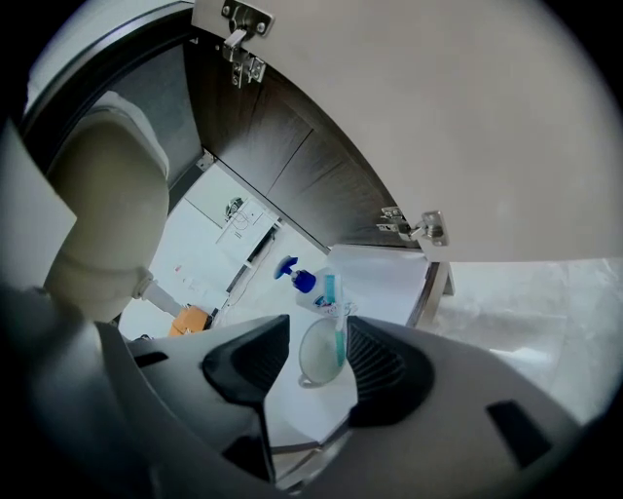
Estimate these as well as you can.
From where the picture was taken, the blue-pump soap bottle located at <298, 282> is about 20.6 centimetres away.
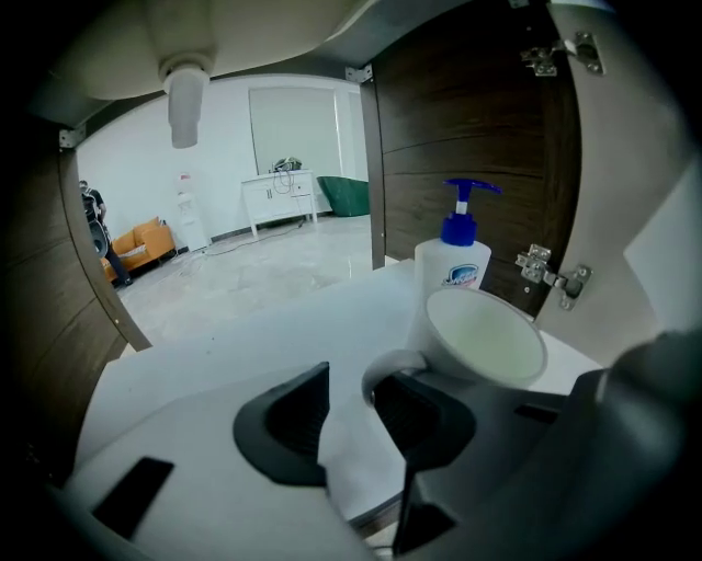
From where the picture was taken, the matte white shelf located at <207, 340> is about 21.1 centimetres away.
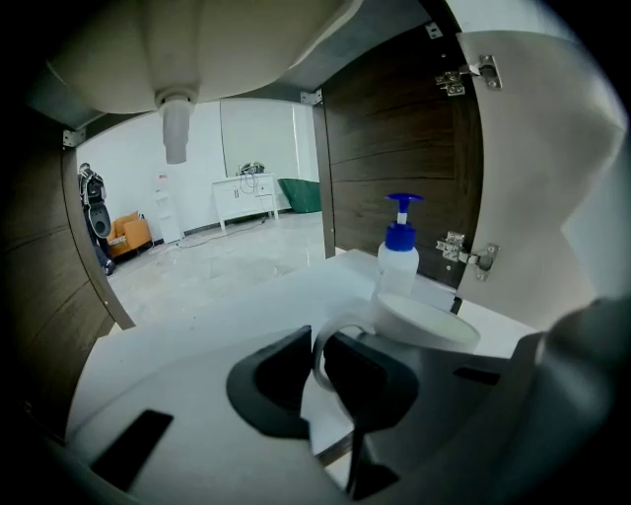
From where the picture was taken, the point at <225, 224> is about 293.0 centimetres away.
